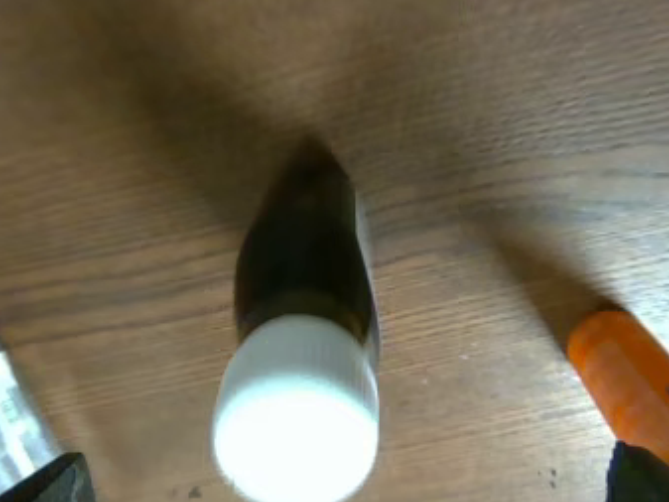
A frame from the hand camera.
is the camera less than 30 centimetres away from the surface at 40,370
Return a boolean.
true
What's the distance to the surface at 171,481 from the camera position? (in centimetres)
25.5 centimetres
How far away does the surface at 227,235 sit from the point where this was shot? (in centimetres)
21.8 centimetres
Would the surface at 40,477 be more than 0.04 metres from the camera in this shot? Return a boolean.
true
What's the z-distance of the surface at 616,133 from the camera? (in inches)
8.0 inches
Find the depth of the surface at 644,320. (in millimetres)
226 millimetres
